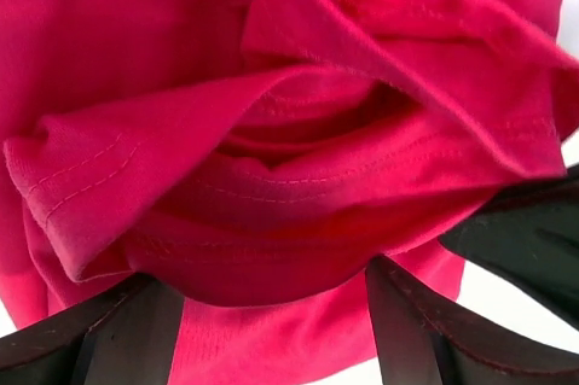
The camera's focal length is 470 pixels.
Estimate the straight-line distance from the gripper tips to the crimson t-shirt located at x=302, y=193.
0.029 m
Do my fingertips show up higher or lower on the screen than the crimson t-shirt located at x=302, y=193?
lower
